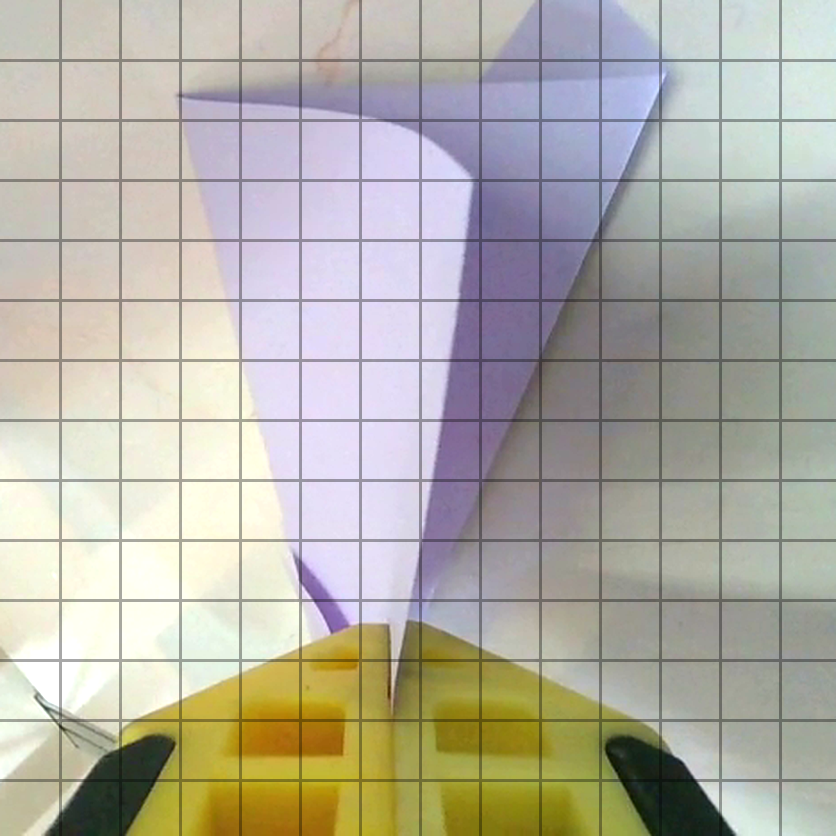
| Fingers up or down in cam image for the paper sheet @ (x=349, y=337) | Up |
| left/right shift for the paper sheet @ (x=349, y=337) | Left 0.7 cm |
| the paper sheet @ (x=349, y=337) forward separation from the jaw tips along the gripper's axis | 4.5 cm |
